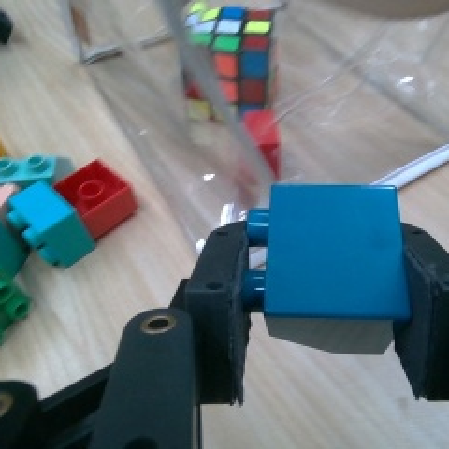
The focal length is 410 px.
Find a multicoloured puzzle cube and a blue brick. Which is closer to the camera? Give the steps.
Multicoloured puzzle cube: pixel (231, 28), depth ≈ 25.7 cm
Blue brick: pixel (47, 219), depth ≈ 19.2 cm
Comparison: 19.2 < 25.7
Closer to the camera: blue brick
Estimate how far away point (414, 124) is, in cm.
29.6
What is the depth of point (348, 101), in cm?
30.9
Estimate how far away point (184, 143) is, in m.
0.27
